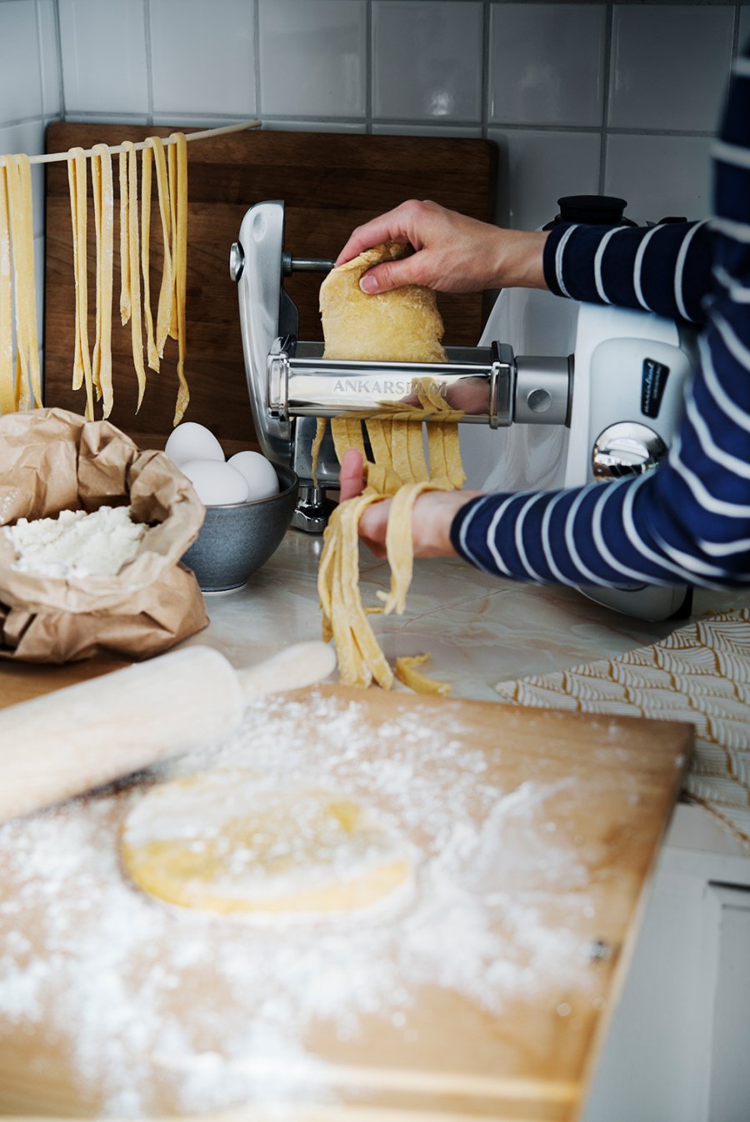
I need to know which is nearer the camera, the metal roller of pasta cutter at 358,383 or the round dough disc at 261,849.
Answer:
Looks like the round dough disc.
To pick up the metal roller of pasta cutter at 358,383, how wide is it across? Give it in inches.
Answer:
I'd estimate 9.6 in.
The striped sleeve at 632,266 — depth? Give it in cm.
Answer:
The striped sleeve at 632,266 sits about 118.8 cm away.
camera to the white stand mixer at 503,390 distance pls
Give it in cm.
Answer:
I'd say 122.3 cm.
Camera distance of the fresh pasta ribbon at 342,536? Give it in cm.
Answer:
113.5 cm.
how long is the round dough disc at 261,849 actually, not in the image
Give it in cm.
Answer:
16.0 cm or so.
